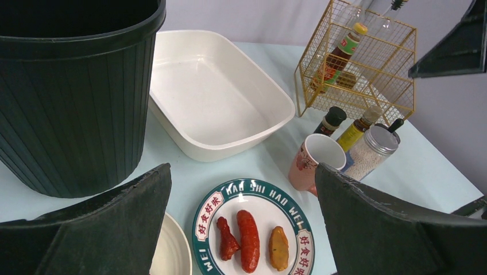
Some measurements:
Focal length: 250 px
Question: If the spice jar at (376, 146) were pushed sideways toward the image's nearest edge, would it go right or left?
Answer: right

Question: Which way should the camera pan to push the spice jar further from the centre of the view, right or left?
Answer: left

